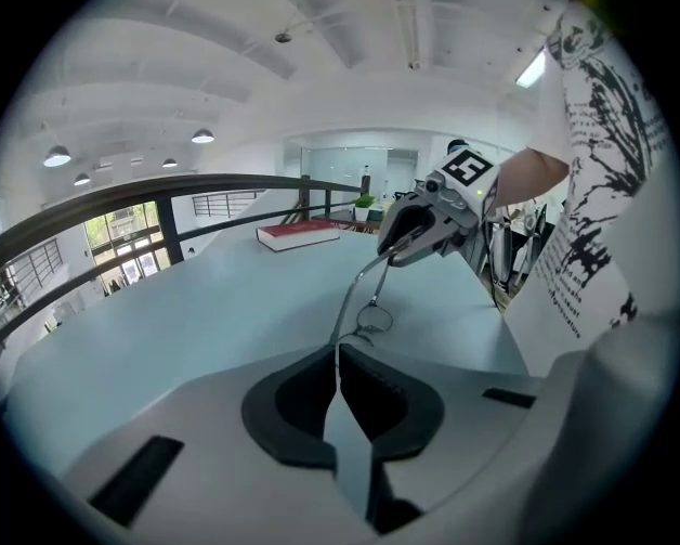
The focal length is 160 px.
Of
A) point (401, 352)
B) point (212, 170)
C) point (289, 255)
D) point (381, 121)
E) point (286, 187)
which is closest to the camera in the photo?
point (401, 352)

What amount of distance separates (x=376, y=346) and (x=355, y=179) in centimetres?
573.2

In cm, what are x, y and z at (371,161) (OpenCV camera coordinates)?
(103.9, -355.0, 458.0)

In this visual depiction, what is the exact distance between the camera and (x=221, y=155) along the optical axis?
12.035 ft

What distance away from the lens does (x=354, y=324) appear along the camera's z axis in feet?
0.768

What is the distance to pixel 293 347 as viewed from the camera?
0.196 m

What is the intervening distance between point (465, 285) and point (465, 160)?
0.306 metres

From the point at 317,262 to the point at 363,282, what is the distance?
0.146 m

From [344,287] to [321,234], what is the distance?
308 mm

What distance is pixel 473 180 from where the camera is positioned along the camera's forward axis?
0.149 metres

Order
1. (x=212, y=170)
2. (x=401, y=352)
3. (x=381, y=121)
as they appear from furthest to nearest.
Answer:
(x=212, y=170) → (x=381, y=121) → (x=401, y=352)

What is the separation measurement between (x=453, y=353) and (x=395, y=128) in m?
4.016

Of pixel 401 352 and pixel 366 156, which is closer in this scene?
pixel 401 352

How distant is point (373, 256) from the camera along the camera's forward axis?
0.493 m

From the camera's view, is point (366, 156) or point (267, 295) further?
point (366, 156)

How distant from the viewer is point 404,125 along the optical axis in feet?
8.152

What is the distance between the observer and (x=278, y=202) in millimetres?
3131

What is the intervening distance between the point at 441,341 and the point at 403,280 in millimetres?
178

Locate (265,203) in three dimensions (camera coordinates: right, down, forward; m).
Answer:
(-1.441, -1.346, 2.853)

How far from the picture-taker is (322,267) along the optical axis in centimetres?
40.8

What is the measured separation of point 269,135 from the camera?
10.699ft

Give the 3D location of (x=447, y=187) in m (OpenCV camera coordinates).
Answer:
(0.144, -0.112, 0.180)

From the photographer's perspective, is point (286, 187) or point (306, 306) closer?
point (306, 306)
